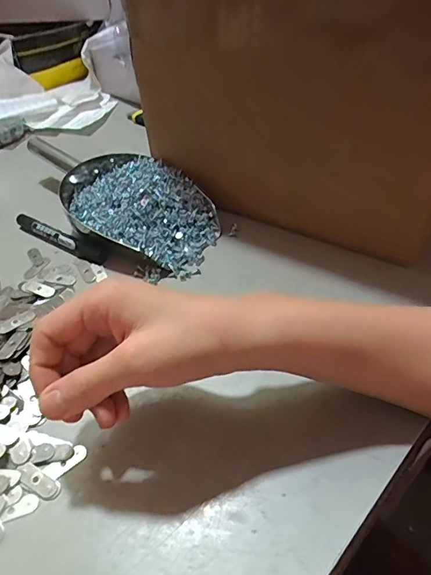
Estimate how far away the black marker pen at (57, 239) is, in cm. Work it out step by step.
Opposite edges: (16, 222), (108, 257)
True size across the view ~ 10.5 cm
Size in the image = sqrt((108 - 16)**2 + (257 - 222)**2) = 98 px
Focal length ~ 450 px
Depth = focal length * true size / size in the image = 450 * 10.5 / 98 = 48.2 cm
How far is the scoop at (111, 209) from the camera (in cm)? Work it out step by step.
Opposite edges: (31, 137), (202, 263)
True size across the view ~ 23.9 cm
Size in the image = sqrt((202 - 31)**2 + (263 - 137)**2) = 212 px
Depth = focal length * true size / size in the image = 450 * 23.9 / 212 = 50.7 cm
